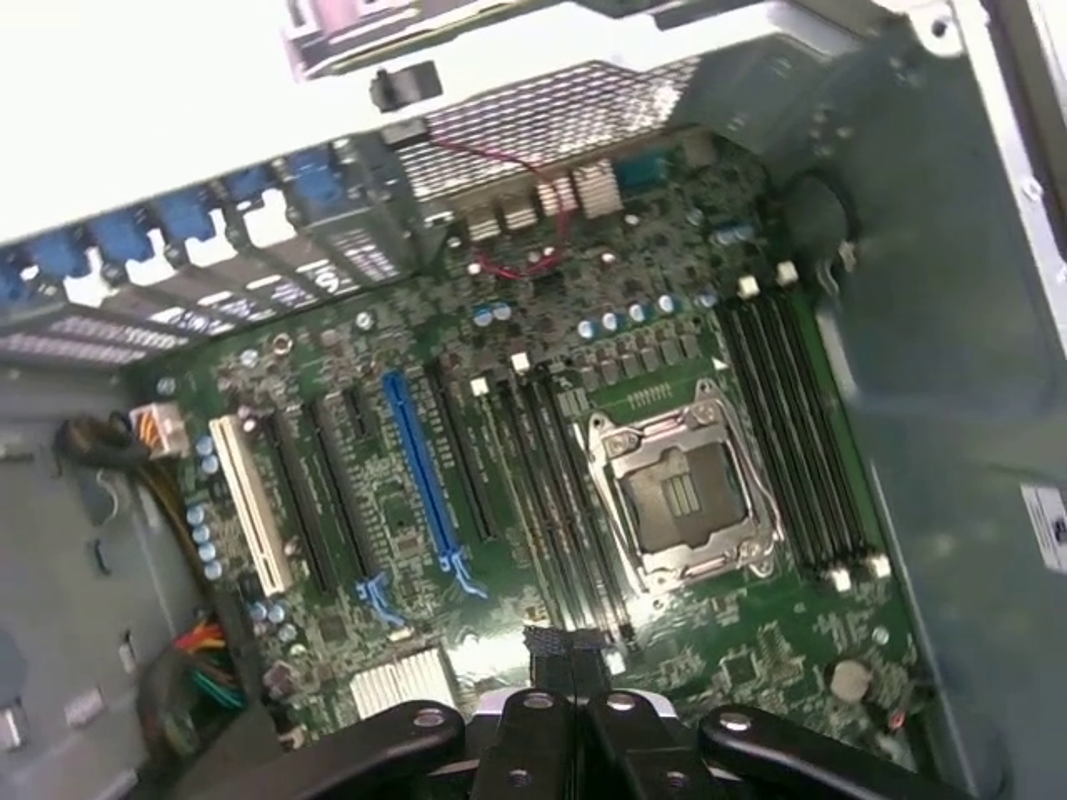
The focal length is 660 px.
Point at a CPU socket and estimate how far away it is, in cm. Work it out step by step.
Position in the image: (679, 484)
Edge pixels: (660, 416), (709, 575)
Size in the image = √((709 - 660)² + (575 - 416)²) = 166 px
True size ≈ 8.2 cm
Distance = focal length · true size / size in the image = 660 · 8.2 / 166 = 32.6 cm
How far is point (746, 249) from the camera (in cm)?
32.9
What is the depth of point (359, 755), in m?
0.08
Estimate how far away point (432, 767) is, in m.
0.09
